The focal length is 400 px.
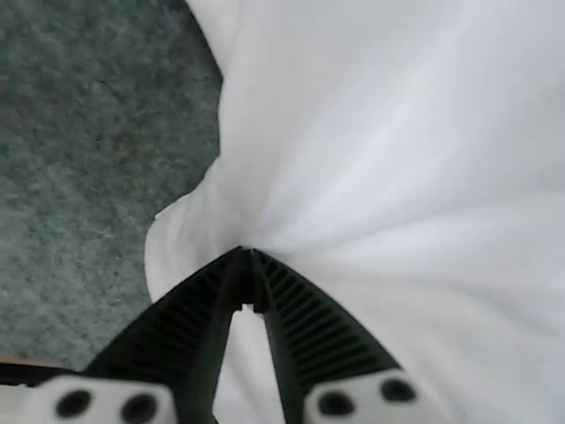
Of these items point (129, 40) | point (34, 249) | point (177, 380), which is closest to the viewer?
point (177, 380)

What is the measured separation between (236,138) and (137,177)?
0.033 metres

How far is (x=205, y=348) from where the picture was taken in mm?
90

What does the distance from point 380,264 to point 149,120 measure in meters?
0.082

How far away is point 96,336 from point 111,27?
0.115m

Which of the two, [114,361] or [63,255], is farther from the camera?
[63,255]

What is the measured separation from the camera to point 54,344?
161 millimetres

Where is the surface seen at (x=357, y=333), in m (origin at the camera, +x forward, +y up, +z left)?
(0.094, -0.030, -0.019)

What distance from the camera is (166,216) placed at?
0.417ft

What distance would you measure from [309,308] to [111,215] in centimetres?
7.1

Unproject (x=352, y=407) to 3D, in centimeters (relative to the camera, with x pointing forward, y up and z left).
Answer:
(7.5, -3.7, -1.4)

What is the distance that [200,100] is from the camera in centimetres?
10.9

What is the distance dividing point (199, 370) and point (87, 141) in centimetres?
7.3

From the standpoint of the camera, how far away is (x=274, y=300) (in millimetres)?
107

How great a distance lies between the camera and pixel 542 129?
0.345 feet

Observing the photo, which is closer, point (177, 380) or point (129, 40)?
point (177, 380)

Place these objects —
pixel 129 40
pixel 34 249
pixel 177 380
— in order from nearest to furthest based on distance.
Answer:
pixel 177 380 < pixel 129 40 < pixel 34 249

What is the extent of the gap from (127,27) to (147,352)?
79 millimetres

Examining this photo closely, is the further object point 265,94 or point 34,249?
point 34,249

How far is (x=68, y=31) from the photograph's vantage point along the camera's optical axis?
0.334 ft

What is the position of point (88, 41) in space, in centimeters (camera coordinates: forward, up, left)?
(10.3, 4.2, 4.8)

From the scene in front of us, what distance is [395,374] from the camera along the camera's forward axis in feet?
0.263

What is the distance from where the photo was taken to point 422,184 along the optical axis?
0.376ft
